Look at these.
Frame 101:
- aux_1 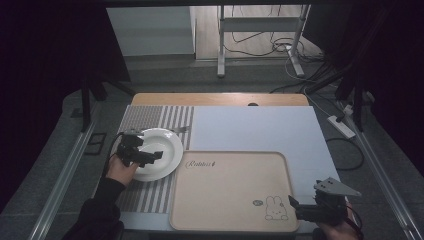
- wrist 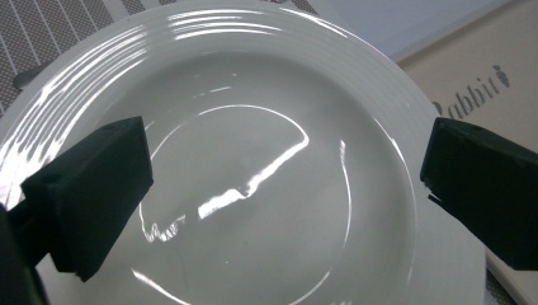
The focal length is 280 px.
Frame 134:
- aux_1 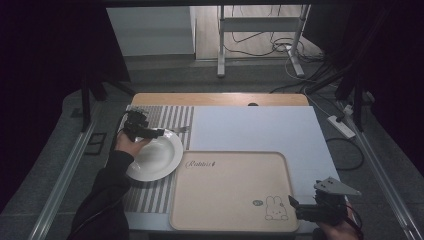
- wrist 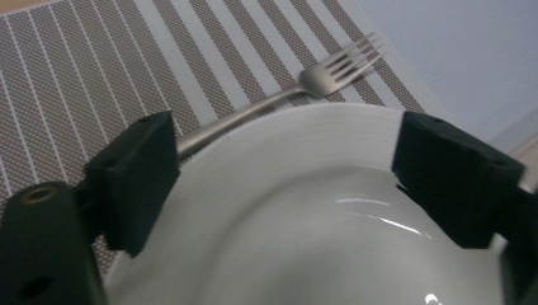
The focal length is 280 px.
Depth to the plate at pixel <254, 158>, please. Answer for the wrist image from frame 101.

~6.1 inches

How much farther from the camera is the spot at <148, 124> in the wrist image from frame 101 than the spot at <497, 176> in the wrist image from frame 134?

3.1 inches

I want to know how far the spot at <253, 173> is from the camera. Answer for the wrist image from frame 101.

~5.9 inches

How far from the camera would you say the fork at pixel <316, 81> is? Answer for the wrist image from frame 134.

~7.0 inches

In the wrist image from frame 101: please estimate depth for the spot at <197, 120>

~6.1 inches

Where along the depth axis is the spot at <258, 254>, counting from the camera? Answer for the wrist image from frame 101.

~5.4 inches

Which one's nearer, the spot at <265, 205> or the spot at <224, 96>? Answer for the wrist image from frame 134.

The spot at <265, 205>

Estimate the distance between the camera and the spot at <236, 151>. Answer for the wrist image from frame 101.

~6.1 inches

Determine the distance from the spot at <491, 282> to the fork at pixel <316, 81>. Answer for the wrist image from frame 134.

~5.5 inches

